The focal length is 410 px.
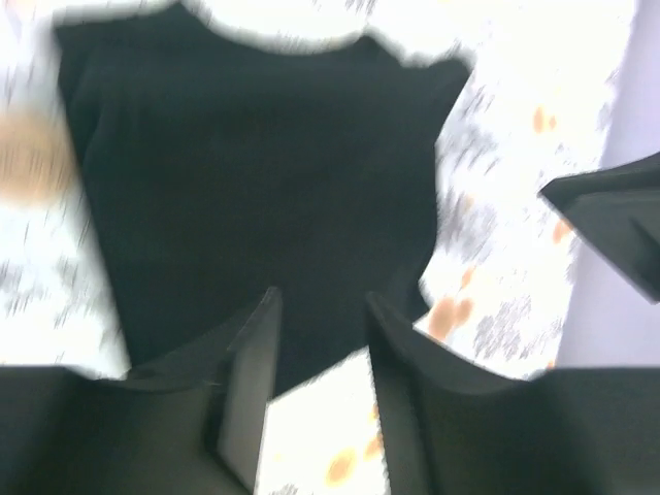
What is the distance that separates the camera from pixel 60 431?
35 millimetres

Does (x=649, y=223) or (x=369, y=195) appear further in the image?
(x=369, y=195)

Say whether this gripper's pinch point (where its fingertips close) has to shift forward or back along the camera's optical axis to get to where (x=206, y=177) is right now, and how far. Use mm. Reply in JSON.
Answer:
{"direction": "forward", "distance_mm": 70}

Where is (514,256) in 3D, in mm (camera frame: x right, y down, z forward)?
(235, 6, 492)

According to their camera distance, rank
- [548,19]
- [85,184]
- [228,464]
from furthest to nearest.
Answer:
[548,19] > [85,184] > [228,464]

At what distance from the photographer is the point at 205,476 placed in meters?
0.07

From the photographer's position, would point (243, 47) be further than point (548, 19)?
No

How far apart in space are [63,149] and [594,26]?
62.9 cm

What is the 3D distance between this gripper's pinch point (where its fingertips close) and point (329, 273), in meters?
0.14

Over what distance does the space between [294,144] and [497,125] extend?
262mm

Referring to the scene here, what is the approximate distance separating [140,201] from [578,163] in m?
0.59

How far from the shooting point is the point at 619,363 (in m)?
0.63

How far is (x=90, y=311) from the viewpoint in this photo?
0.657 feet

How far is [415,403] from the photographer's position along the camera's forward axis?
0.206ft

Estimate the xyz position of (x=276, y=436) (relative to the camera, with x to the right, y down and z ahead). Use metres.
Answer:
(-0.033, 0.136, 0.296)

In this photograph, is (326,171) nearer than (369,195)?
Yes

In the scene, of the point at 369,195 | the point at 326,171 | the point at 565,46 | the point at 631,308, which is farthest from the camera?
the point at 631,308

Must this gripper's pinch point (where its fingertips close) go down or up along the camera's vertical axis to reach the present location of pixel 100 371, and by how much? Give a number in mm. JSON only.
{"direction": "down", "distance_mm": 45}

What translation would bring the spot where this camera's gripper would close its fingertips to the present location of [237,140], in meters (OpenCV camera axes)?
(-0.046, -0.080, 0.078)

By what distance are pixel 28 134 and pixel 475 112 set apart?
0.35 meters

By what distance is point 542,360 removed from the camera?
0.62 metres

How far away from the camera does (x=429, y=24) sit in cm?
31.9

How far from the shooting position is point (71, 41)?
17.5cm

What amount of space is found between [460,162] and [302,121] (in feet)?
0.64

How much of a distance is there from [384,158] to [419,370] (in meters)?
0.25

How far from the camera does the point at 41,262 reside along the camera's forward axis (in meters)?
0.18

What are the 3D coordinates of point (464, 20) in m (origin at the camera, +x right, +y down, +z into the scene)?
(0.124, -0.201, 0.347)
